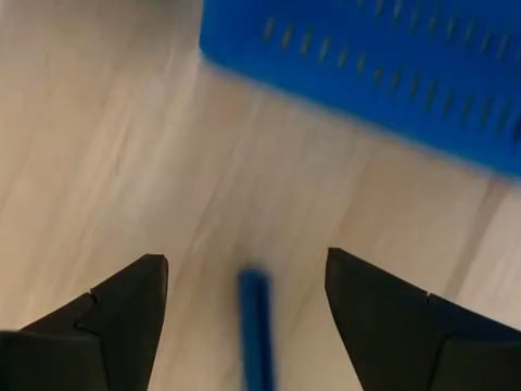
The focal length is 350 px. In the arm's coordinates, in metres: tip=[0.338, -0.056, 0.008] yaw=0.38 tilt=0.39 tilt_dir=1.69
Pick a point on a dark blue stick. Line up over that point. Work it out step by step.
Dark blue stick: pixel (255, 325)
Going straight down, the gripper lands at: (235, 254)
Gap right in the image ≈ 0.007 m
Gap up in the image ≈ -0.026 m
Image right, in the arm's axes = (cos(yaw), sin(yaw)) = (cos(0.38), sin(0.38)) = (0.929, 0.371)
Image up, in the arm's axes = (-sin(yaw), cos(yaw)) = (-0.371, 0.929)
Move = gap right × image right + gap up × image up = 0.007 × (0.929, 0.371) + (-0.026) × (-0.371, 0.929) = (0.016, -0.022) m
Target = tip + move = (0.338, -0.056) + (0.016, -0.022) = (0.354, -0.078) m
Length of the move = √(0.016² + (-0.022)²) = 0.027 m
Lined up to begin with (within 0.02 m)? 0.027 ≥ 0.02, so no
